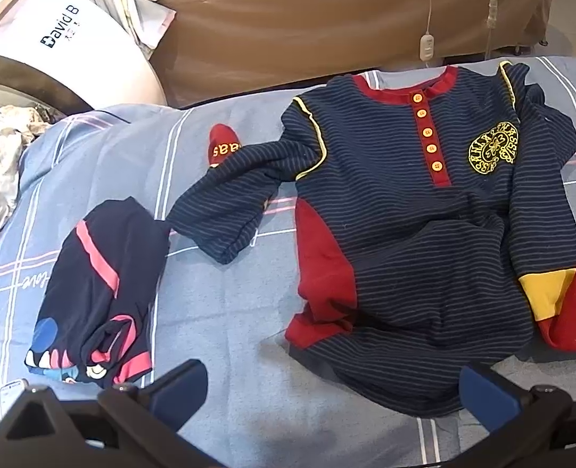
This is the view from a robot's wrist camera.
For the log: distance between the spot at (278,164) and the spot at (459,145)?
[A] 21 centimetres [B] 15 centimetres
Answer: A
Distance of the spot at (80,23) from the lens?
[A] 147 centimetres [B] 284 centimetres [C] 39 centimetres [D] 76 centimetres
Answer: D
please estimate depth for the spot at (447,372)
[A] 31 centimetres [B] 20 centimetres
Answer: A
I want to know how far the spot at (458,254) is from the camera.
[A] 53 centimetres [B] 35 centimetres [C] 23 centimetres [D] 79 centimetres
Answer: B
The spot at (459,145): more than 60 centimetres from the lens or not?
[A] No [B] Yes
Answer: A
Check which of the spot at (37,131) and the spot at (278,164) is farther from the camera.
[A] the spot at (37,131) [B] the spot at (278,164)
Answer: A
Is the separation between the spot at (527,177) and the camera under 80 centimetres?
[A] No [B] Yes
Answer: B
